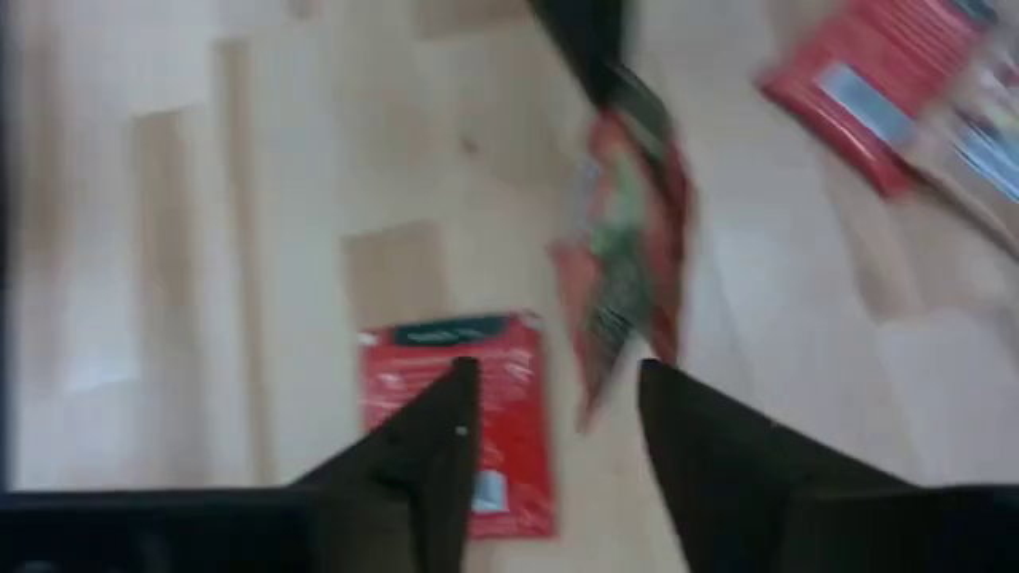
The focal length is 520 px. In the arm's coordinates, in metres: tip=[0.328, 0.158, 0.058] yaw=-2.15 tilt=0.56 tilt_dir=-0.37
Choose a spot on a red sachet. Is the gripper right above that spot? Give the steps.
Red sachet: pixel (882, 56)
Spot straight below the gripper: (567, 380)
Offset right in the picture ≈ 0.113 m
Offset up in the picture ≈ 0.114 m
Picture right, in the arm's axes = (cos(yaw), sin(yaw)) = (cos(-2.15), sin(-2.15)) = (-0.547, -0.837)
Picture up, in the arm's axes = (-sin(yaw), cos(yaw)) = (0.837, -0.547)
Move = offset right × picture right + offset up × picture up = 0.113 × (-0.547, -0.837) + 0.114 × (0.837, -0.547) = (0.034, -0.157) m
Goal = tip + move = (0.328, 0.158) + (0.034, -0.157) = (0.362, 0.001) m
Distance to move = √(0.034² + (-0.157)²) = 0.161 m
Lined up (within 0.02 m)? 0.161 ≥ 0.02, so no
